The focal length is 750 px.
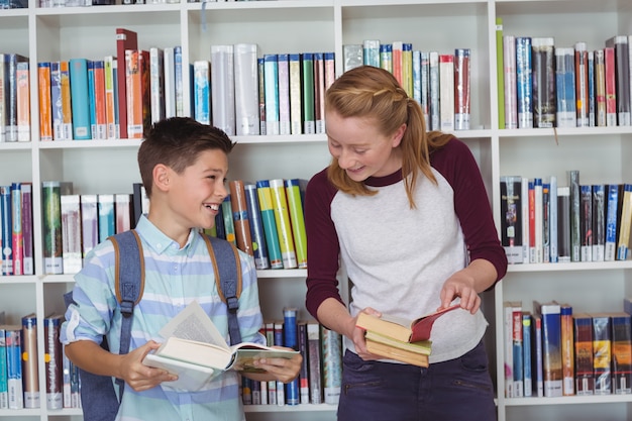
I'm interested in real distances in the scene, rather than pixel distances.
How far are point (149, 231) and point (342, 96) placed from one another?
64cm

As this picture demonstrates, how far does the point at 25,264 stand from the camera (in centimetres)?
250

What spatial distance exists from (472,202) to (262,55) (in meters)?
1.13

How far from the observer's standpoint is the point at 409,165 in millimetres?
1958

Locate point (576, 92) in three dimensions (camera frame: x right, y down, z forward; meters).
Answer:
(0.87, -0.39, 2.50)

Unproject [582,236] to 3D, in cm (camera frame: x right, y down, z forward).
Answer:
(89, 9, 251)

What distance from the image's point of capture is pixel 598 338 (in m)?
2.53

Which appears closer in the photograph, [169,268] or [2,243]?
[169,268]

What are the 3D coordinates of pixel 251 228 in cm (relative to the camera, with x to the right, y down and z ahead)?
(-21, 6, 248)

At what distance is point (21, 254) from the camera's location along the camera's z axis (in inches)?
98.7

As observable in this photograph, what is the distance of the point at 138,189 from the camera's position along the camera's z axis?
2500 mm

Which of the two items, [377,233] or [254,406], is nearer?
[377,233]

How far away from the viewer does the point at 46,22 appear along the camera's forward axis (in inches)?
102

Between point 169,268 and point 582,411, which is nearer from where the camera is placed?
point 169,268

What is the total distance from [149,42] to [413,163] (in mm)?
1283

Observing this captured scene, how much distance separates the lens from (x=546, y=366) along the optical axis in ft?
8.30

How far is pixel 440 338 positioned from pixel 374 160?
0.50 m

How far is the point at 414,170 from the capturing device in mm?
1952

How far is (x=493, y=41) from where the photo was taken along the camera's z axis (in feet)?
8.03

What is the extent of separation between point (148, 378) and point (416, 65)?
4.43ft

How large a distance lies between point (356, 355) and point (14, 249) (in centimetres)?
125
